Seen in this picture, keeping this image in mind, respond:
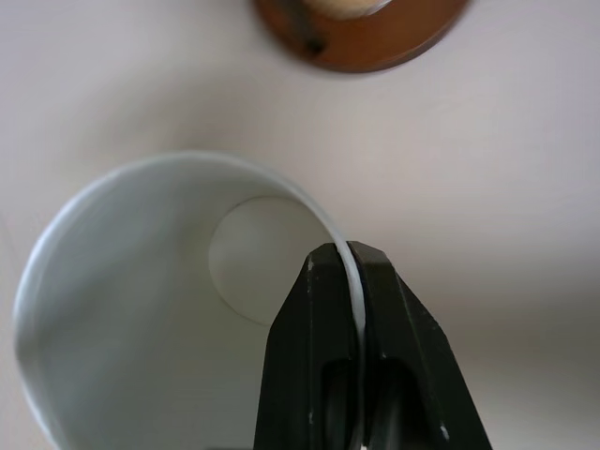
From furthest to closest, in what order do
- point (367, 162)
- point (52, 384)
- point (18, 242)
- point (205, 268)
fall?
1. point (18, 242)
2. point (367, 162)
3. point (205, 268)
4. point (52, 384)

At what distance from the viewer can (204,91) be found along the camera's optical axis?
195 mm

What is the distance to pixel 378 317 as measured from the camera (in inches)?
2.48

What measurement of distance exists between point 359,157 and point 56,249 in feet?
0.441

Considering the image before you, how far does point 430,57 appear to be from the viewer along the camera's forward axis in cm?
16.4

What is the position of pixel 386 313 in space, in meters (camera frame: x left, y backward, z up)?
(-0.015, -0.064, -0.015)

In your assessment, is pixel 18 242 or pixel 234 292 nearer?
pixel 234 292

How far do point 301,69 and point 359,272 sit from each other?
0.454 ft

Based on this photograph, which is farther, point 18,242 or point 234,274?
point 18,242

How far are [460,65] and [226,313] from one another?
0.478 feet

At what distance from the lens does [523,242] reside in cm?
16.2

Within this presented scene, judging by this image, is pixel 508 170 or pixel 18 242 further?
pixel 18 242

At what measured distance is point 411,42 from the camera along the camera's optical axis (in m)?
0.163

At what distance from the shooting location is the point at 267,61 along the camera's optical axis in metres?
0.185

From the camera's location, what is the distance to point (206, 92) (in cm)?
19.5

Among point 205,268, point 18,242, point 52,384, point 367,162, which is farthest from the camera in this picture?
point 18,242

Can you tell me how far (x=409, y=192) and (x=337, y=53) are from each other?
0.073 metres

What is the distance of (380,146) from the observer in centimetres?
17.5

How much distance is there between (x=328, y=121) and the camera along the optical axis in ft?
0.589

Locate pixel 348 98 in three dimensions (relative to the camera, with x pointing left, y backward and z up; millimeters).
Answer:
(-23, -176, 61)

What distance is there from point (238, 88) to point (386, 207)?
3.80 inches

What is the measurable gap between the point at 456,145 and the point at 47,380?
0.167 meters

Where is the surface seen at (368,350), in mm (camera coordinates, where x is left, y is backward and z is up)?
(-12, -62, -21)
